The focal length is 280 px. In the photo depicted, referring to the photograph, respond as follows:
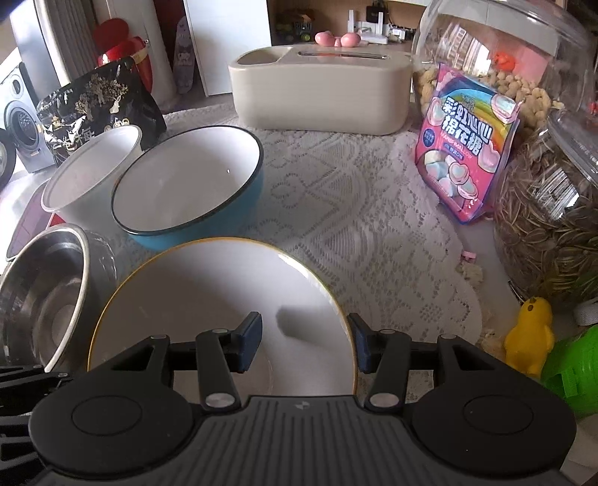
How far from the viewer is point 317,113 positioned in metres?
0.33

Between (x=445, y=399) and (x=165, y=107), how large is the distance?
71.71 inches

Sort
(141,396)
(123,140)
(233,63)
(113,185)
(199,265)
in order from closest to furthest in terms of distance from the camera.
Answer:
(141,396)
(199,265)
(113,185)
(123,140)
(233,63)

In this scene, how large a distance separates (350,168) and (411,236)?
0.11 meters

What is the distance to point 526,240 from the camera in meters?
0.17

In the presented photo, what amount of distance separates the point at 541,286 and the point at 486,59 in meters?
0.26

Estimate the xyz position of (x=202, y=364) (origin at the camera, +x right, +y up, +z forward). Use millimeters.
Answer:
(-29, -32, 71)

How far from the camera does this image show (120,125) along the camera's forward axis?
1.075 feet

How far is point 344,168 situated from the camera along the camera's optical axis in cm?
30.1

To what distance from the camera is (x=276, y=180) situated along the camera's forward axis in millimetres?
298

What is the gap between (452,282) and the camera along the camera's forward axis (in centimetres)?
21.0

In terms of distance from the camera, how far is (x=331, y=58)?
0.28m

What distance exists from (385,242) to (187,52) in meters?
1.86

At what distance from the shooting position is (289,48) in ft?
1.10

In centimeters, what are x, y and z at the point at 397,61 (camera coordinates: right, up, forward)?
(11.8, 23.9, 27.4)

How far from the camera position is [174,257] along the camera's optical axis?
0.491ft

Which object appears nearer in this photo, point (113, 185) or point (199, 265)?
point (199, 265)

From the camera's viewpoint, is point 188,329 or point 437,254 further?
point 437,254

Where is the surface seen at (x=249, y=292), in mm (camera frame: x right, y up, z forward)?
(-29, -21, 149)

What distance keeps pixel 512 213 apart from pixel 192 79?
6.388ft

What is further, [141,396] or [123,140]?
[123,140]

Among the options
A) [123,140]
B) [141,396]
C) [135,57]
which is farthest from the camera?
[135,57]

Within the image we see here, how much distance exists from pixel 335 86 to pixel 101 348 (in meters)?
0.34
